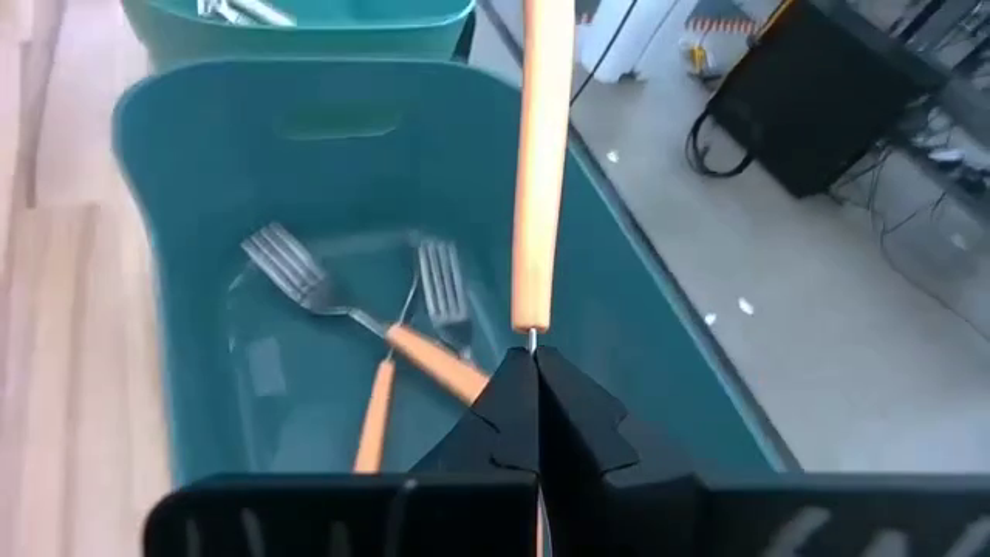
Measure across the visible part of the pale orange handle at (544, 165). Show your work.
Actual size ≈ 1.0 cm
Edge pixels: (518, 164), (561, 166)
Size in the image = √((561 - 518)² + (166 - 164)²) = 43 px
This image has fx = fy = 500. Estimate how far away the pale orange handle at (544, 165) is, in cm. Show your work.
Distance = focal length × actual size / size in the image = 500 × 1.0 / 43 = 11.6 cm
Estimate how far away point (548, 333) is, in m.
0.255
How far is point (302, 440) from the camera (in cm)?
24.4
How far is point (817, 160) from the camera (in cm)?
192.7
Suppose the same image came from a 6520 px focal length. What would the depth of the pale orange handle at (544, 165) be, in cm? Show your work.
Distance = focal length × actual size / size in the image = 6520 × 1.0 / 43 = 151.6 cm
